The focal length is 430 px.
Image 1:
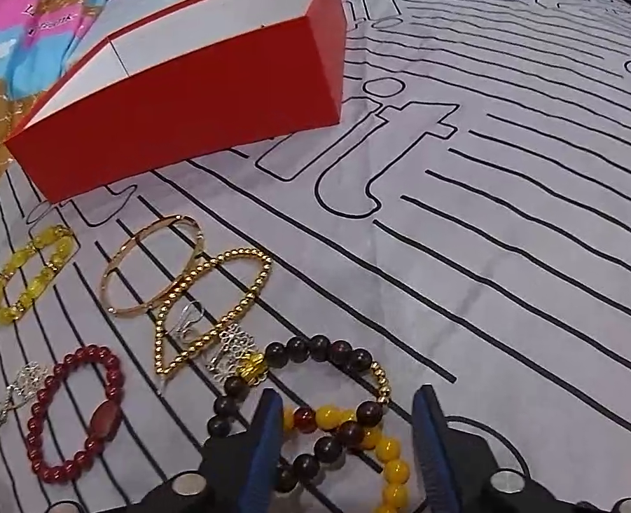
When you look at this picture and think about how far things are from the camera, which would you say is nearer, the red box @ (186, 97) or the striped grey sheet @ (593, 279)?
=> The striped grey sheet.
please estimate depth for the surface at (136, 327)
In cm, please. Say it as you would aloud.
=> Eighteen centimetres.
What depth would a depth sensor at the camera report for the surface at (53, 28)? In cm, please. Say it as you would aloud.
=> Fifty-four centimetres.
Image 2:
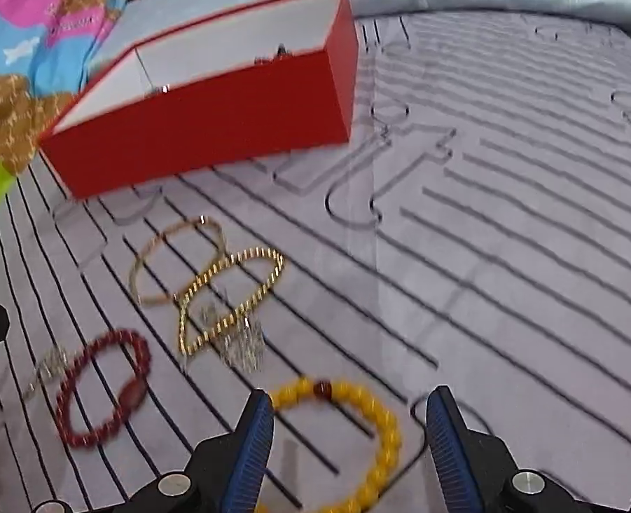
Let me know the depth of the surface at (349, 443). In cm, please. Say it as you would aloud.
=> Fifteen centimetres.
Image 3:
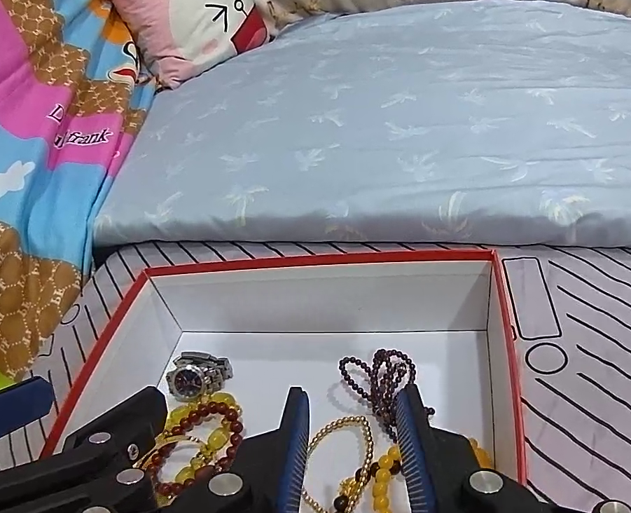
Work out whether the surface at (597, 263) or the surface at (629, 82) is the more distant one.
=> The surface at (629, 82).
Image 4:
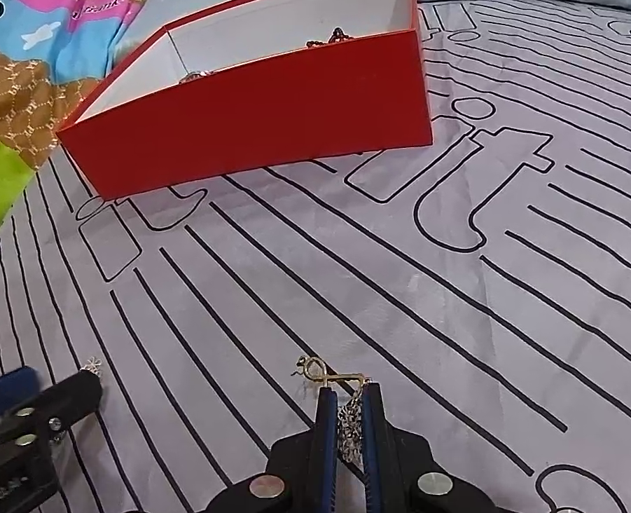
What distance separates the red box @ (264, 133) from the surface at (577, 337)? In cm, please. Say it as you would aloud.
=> Eighteen centimetres.
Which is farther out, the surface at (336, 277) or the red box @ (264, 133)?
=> The red box @ (264, 133).
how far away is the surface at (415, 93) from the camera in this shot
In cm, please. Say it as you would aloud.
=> Twenty centimetres.
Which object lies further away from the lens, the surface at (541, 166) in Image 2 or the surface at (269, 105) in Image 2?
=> The surface at (269, 105) in Image 2.
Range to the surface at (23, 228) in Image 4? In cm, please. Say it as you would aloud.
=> Thirty-one centimetres.
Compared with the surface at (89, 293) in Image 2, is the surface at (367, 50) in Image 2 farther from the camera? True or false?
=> True.
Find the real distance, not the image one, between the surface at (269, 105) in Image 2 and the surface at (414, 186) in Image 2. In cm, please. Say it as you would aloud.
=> Ten centimetres.
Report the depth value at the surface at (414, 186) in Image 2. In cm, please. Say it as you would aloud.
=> Twenty-three centimetres.
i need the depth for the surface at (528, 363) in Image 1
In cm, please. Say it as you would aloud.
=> Twelve centimetres.
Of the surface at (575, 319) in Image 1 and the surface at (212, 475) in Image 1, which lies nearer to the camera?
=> The surface at (212, 475) in Image 1.
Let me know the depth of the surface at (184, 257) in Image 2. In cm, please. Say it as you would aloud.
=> Twenty-four centimetres.
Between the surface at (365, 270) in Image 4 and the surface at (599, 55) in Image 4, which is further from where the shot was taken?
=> The surface at (599, 55) in Image 4.
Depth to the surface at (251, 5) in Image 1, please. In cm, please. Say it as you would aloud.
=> Thirty-four centimetres.
